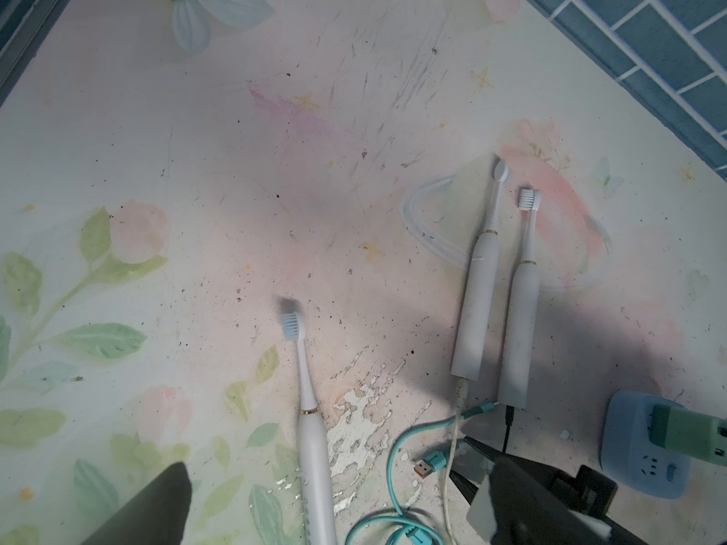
(1) From the camera, how far is point column 305, row 75 (cm)? Leave out the unit.
Solution: 28.4
(2) Looking at this photo, what's the depth of point column 541, row 132 (cm)? Leave out the unit.
Solution: 37.2
(3) Could you estimate how far point column 482, row 309 is from the camera (cm)? Leave out the unit.
Solution: 30.1
(4) Is point column 325, row 83 further away from the camera than point column 313, row 475? Write 1 for yes and 0 for no.
Solution: 1
(5) Quick one: depth of point column 385, row 404 (cm)? Leave out the unit.
Solution: 27.6
(6) Camera distance of point column 172, row 287 (cm)? Leave out the unit.
Solution: 22.8
